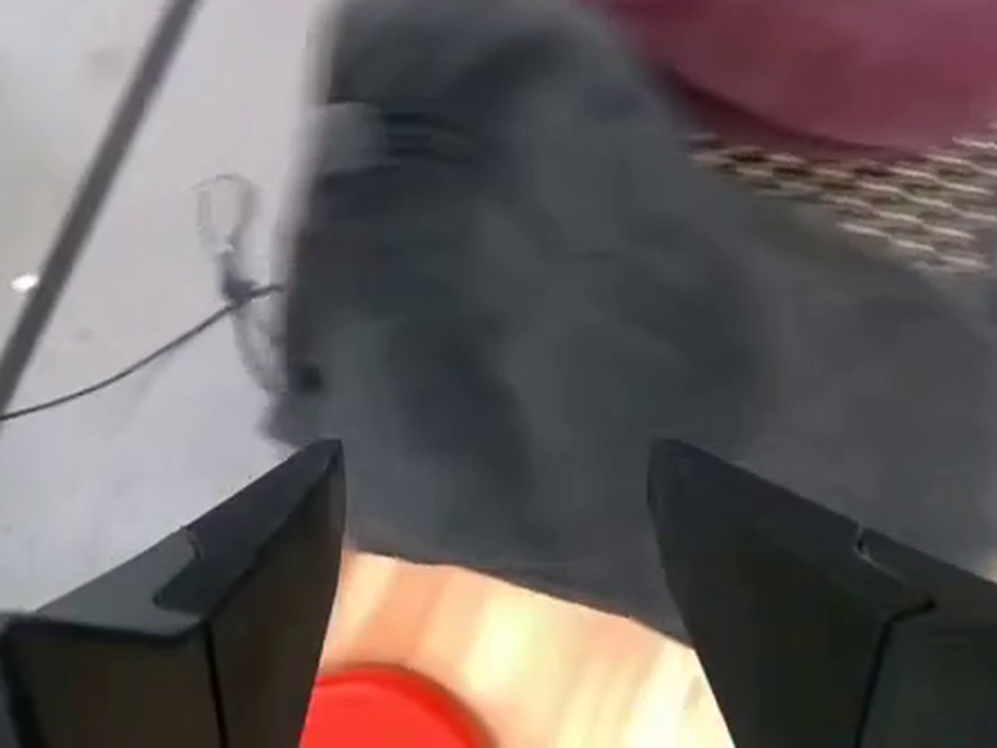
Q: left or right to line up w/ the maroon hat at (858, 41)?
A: right
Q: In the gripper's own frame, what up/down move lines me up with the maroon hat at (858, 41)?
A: 6.8 centimeters up
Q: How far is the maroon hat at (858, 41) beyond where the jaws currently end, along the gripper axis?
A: ~11.8 centimeters
